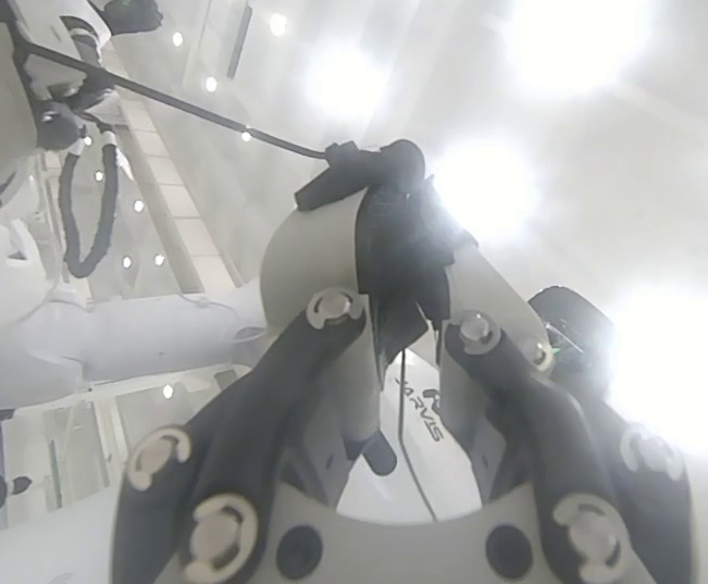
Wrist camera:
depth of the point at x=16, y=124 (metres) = 0.11
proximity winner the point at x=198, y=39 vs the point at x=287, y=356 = point at x=287, y=356
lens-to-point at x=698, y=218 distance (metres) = 2.96
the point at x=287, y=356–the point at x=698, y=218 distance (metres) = 3.75
